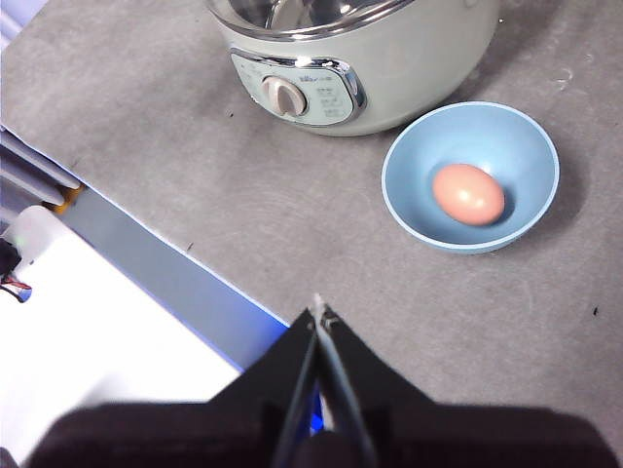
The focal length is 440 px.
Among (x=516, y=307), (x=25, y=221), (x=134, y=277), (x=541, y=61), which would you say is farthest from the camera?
(x=25, y=221)

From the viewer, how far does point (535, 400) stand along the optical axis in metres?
0.30

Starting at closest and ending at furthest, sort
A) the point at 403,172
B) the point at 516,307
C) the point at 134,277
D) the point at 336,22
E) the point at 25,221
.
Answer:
1. the point at 336,22
2. the point at 516,307
3. the point at 403,172
4. the point at 134,277
5. the point at 25,221

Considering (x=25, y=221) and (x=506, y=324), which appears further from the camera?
(x=25, y=221)

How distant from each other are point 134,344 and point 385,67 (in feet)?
1.09

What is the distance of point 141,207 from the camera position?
18.86 inches

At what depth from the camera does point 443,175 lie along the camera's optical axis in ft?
1.13

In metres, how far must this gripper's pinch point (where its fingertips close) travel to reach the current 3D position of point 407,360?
0.22

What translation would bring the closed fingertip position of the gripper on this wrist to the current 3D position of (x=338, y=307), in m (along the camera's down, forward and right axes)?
(0.037, 0.232, 0.016)

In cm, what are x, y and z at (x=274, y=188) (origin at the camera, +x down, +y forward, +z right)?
(-4.4, 43.6, -4.4)

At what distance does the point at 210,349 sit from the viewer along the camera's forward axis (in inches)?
15.51

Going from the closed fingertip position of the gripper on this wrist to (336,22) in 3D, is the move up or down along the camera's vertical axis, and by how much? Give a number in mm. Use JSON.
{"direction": "up", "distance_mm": 170}

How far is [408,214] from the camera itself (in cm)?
34.5

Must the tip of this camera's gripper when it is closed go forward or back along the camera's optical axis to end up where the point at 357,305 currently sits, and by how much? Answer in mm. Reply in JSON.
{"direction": "forward", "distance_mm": 228}

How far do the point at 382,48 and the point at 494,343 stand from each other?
227 mm

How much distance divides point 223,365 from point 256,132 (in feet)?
0.79

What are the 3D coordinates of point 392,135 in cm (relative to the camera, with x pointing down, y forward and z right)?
(-9.3, 41.8, 7.0)

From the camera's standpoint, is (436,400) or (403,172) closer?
(436,400)

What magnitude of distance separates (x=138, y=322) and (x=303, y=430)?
0.37 meters

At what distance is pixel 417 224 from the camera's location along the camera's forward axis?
13.54 inches

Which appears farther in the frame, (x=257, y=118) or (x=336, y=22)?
(x=257, y=118)

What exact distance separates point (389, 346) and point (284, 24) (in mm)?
320

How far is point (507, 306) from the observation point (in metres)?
0.33

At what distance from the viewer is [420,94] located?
0.36 m

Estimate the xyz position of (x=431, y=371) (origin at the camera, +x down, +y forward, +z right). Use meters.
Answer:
(0.103, 0.324, 0.083)

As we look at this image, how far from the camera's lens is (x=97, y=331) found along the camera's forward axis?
1.419 feet

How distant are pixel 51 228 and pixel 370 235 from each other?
1.233 ft
